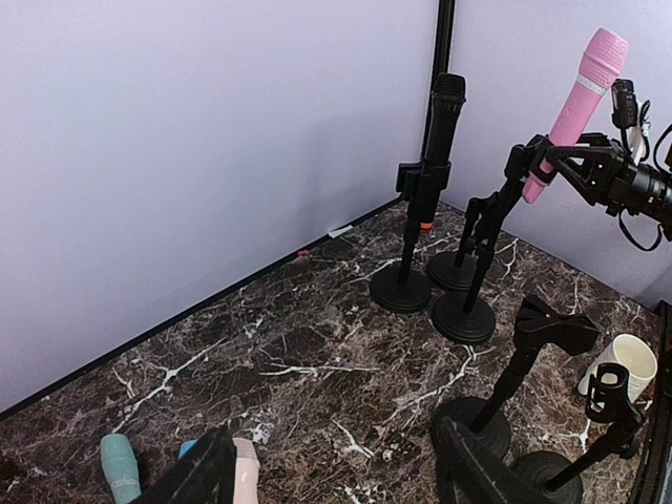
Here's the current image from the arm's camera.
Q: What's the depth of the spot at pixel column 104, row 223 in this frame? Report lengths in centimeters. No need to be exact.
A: Approximately 42 centimeters.
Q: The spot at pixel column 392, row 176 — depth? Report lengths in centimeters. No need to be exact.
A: Somewhere near 88 centimeters.
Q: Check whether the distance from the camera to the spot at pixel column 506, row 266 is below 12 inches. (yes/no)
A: no
